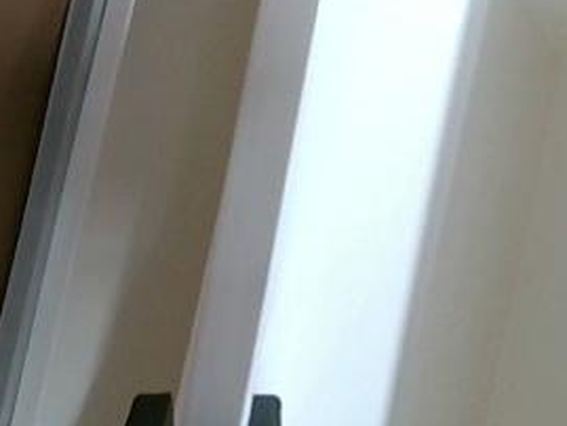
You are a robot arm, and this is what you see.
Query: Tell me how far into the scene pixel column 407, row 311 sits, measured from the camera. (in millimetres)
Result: around 255 mm
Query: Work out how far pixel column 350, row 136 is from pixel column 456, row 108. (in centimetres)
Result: around 5.5 cm
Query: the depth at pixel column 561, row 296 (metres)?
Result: around 0.264 m
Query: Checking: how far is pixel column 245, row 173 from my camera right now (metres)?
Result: around 0.143 m
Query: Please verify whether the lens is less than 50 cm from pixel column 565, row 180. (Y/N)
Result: Y
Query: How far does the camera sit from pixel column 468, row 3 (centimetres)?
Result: around 24.2 cm
